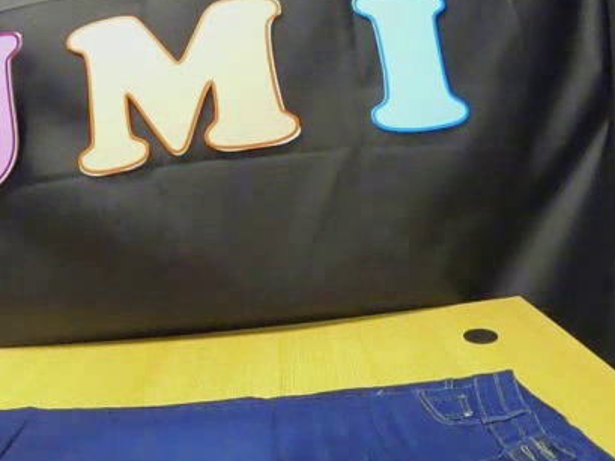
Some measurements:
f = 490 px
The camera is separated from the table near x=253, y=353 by 73 centimeters.
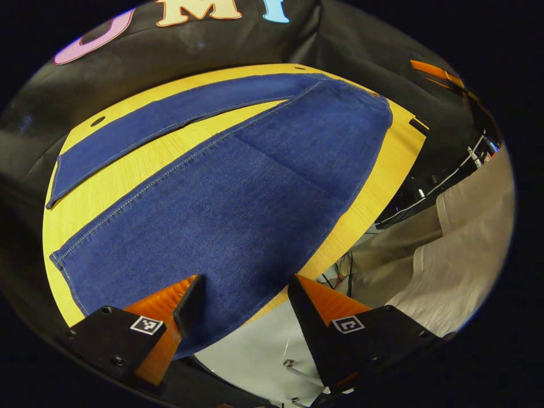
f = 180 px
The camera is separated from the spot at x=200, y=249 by 14 centimeters.
